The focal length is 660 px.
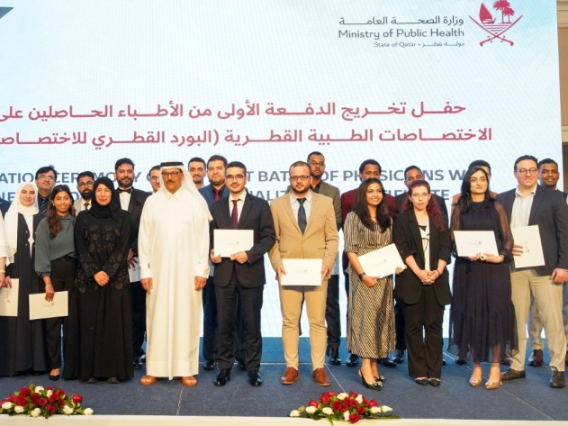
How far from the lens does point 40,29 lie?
19.3ft

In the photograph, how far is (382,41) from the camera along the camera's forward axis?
6.15 m

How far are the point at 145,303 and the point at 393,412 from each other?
6.18 ft

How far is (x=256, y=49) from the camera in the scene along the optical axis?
605cm

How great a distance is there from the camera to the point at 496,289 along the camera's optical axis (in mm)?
4062

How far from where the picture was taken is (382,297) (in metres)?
4.05

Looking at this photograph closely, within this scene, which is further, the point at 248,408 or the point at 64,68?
the point at 64,68

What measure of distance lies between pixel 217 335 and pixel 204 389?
19.8 inches

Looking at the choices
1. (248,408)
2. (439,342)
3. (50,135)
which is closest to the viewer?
(248,408)

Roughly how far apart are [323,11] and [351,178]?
1.57m

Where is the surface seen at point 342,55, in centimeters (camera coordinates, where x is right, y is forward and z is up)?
(53, 614, 144)

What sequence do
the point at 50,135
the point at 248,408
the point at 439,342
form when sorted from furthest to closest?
the point at 50,135 → the point at 439,342 → the point at 248,408

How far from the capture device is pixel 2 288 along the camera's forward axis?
4.06m

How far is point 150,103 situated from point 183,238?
2.32 metres

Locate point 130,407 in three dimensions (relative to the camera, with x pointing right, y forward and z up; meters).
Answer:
(-0.82, 3.47, -1.04)

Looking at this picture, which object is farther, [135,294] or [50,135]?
[50,135]

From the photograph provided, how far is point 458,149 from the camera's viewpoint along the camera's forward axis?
6.11 meters

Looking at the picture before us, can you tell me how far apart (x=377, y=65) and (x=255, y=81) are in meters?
1.12

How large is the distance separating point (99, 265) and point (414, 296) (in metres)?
1.92

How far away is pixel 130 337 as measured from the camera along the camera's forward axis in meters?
4.06

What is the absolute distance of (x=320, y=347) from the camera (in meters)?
4.08

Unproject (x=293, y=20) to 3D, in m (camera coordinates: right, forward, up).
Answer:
(0.08, 6.09, 1.76)

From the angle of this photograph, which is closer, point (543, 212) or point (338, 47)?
point (543, 212)
